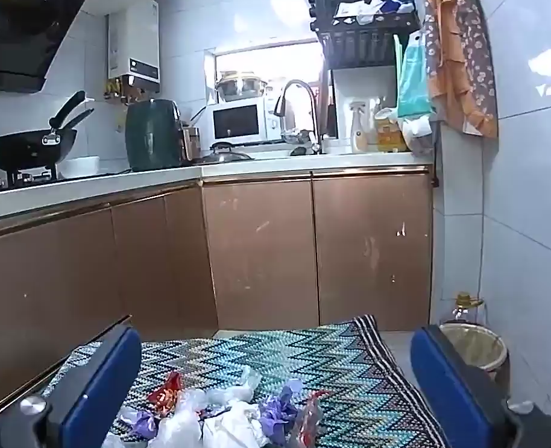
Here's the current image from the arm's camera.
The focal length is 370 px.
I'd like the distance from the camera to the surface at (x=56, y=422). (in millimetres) 68 mm.
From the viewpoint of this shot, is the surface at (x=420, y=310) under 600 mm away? No.
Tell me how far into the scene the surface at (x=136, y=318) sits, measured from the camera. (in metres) 1.005 m.
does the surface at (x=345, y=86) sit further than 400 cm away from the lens No.
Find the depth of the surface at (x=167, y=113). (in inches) 59.9 in.
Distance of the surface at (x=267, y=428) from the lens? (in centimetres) 39.1 cm.
